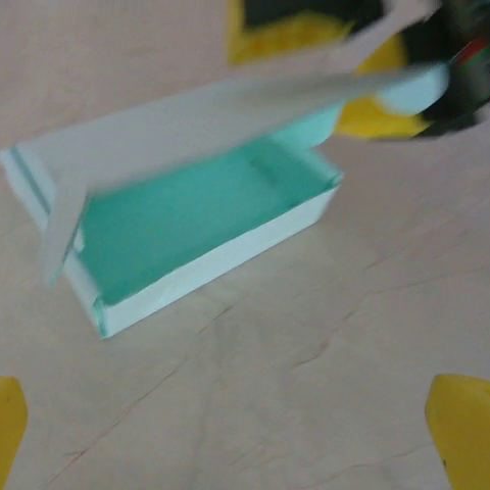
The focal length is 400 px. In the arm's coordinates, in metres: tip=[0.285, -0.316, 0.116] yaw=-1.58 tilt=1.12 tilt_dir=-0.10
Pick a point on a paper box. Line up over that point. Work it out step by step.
Paper box: pixel (207, 215)
Going straight down, the gripper lands at: (185, 468)
Gap right in the image: about 0.008 m
Gap up in the image: about 0.137 m
Image right, in the arm's axes = (cos(yaw), sin(yaw)) = (cos(-1.58), sin(-1.58)) = (-0.009, -1.000)
Image up, in the arm's axes = (-sin(yaw), cos(yaw)) = (1.000, -0.009)
Move = gap right * image right + gap up * image up = 0.008 * (-0.009, -1.000) + 0.137 * (1.000, -0.009) = (0.137, -0.009) m
Goal = tip + move = (0.285, -0.316) + (0.137, -0.009) = (0.422, -0.325) m
Length of the move = sqrt(0.137^2 + (-0.009)^2) = 0.137 m
Lined up to begin with (within 0.02 m)? 0.137 >= 0.02, so no
